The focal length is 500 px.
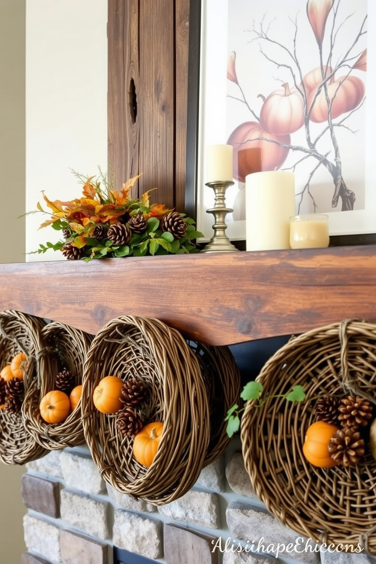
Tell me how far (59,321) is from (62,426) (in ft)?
0.72

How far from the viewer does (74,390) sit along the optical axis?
1.08 m

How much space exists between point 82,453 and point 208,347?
54cm

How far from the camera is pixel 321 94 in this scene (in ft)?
2.87

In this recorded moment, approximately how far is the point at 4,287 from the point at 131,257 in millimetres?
449

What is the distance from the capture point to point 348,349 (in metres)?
0.70

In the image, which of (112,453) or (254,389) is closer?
(254,389)

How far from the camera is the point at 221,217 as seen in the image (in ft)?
3.16

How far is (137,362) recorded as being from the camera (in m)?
0.95

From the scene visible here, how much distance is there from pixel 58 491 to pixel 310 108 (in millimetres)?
1135

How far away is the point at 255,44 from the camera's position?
96 cm

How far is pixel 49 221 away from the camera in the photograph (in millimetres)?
1058

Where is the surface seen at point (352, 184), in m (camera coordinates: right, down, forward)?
(0.28, -0.16, 0.84)

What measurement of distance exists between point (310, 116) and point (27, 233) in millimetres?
868

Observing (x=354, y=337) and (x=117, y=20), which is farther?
(x=117, y=20)

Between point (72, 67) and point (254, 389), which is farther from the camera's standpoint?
point (72, 67)

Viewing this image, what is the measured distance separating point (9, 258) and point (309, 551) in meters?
1.82

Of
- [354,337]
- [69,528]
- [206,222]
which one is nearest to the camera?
[354,337]

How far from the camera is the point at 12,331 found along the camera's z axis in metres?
1.27

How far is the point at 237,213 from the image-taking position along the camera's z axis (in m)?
0.98

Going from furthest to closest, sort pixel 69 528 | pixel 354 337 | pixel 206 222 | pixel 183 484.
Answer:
pixel 69 528 → pixel 206 222 → pixel 183 484 → pixel 354 337

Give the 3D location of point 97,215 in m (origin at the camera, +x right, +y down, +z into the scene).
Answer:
(-0.18, -0.13, 0.99)

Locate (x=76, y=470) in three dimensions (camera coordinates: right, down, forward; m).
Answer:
(-0.29, 0.48, 1.29)
